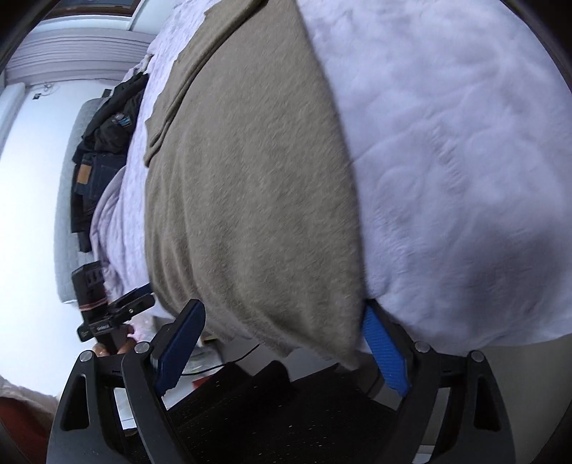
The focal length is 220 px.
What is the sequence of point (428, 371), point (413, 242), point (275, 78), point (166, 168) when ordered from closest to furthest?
point (428, 371)
point (413, 242)
point (275, 78)
point (166, 168)

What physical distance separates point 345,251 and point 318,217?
2.0 cm

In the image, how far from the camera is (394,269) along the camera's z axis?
8.6 centimetres

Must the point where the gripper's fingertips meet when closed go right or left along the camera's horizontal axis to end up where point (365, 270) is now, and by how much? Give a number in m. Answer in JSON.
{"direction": "right", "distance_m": 0.038}

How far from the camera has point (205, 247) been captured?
0.166 metres

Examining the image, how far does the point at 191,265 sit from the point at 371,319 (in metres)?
0.163

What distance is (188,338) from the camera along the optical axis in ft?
0.292

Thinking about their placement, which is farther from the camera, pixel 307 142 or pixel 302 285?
pixel 302 285

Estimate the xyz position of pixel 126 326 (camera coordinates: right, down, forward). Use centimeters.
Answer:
(-24.3, 13.0, 26.6)

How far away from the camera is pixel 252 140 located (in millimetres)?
120

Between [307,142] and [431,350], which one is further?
[307,142]

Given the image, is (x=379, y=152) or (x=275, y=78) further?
(x=275, y=78)

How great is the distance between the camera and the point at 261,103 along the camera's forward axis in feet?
0.368

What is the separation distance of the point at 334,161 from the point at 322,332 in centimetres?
9.2

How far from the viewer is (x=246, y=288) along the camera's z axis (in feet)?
0.479

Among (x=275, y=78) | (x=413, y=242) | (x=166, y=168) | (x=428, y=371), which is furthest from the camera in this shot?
(x=166, y=168)

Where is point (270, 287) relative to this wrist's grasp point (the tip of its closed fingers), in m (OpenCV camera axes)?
(-0.007, -0.010, 0.003)

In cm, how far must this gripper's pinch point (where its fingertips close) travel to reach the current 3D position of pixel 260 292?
1.7

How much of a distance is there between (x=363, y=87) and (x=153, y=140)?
40.0cm

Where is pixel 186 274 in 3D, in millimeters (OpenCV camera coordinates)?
(-96, 31, 210)

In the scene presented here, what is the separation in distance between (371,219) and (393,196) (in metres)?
0.014

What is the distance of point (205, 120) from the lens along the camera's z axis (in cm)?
16.6

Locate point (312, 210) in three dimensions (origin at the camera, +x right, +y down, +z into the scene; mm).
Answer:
(15, -16, 102)

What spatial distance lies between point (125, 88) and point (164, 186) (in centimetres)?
84.6

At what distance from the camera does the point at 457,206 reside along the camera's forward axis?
0.059 metres

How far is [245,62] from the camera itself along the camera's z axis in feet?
0.401

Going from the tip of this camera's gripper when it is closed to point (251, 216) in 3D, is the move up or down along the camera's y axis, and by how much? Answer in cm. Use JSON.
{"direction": "up", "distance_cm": 5.3}
